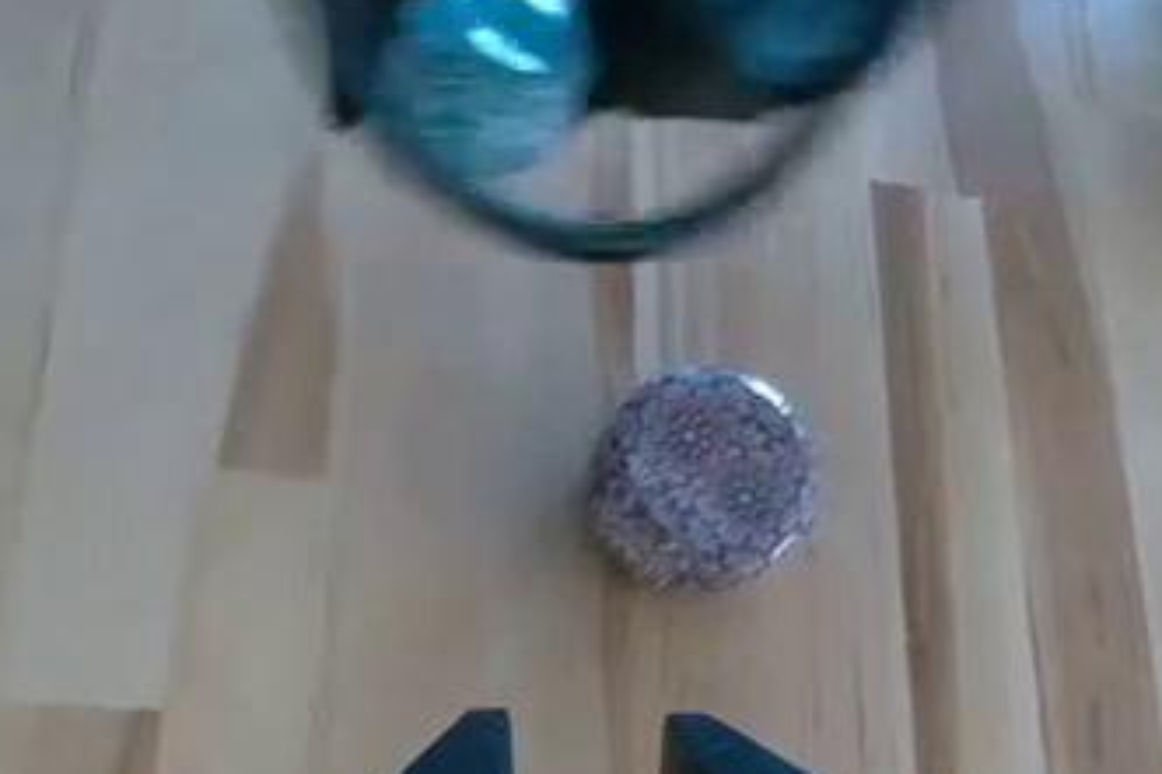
From the image, the width of the round holder near (705, 464) is estimated at 0.062 meters.
The round holder near (705, 464) has a depth from the camera of 0.314 meters.
